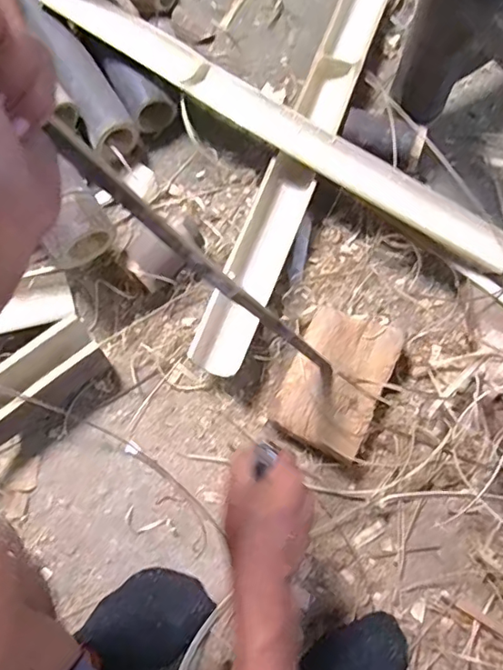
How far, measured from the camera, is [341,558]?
23.83 inches

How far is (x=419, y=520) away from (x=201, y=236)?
17.06 inches

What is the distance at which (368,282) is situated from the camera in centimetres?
70.2

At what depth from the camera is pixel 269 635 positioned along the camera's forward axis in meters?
0.36

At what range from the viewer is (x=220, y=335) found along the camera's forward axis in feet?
2.14

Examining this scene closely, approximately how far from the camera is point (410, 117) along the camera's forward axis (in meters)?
0.72

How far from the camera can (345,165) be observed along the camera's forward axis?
701mm

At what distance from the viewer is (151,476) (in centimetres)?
63.8

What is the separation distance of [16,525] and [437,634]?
0.50 m

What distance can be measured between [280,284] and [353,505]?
0.28m

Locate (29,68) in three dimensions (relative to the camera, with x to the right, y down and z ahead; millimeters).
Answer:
(-91, -108, 230)

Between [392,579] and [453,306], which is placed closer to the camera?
[392,579]

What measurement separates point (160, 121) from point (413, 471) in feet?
1.87

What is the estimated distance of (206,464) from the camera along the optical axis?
2.116ft

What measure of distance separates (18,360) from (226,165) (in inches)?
14.87

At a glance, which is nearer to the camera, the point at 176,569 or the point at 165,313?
the point at 176,569

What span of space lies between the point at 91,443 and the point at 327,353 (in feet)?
1.02

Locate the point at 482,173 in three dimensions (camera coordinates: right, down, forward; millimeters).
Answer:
(313, -216, 753)

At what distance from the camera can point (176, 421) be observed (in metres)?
0.66

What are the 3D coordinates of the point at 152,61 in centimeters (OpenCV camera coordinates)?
(-12.9, -35.2, 73.3)

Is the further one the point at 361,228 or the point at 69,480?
the point at 361,228
